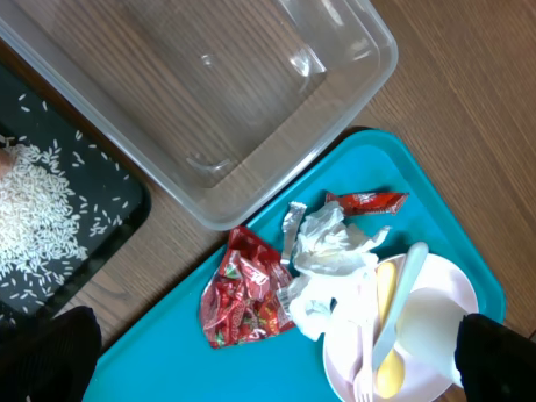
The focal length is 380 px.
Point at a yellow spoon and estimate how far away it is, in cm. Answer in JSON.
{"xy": [390, 373], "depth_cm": 41.3}
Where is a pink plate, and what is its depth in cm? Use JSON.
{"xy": [442, 275], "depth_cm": 40.4}
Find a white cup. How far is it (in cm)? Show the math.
Location: (429, 321)
Edge pixels: (421, 362), (458, 305)
Apparent size = √((458 − 421)² + (362 − 305)²) = 68 px
Physical size ≈ 6.8 cm
Distance from the camera = focal length × physical size ÷ apparent size = 380 × 6.8 ÷ 68 = 38.0 cm
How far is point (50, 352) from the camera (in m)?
0.075
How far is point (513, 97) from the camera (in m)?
0.415
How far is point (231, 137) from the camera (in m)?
0.342
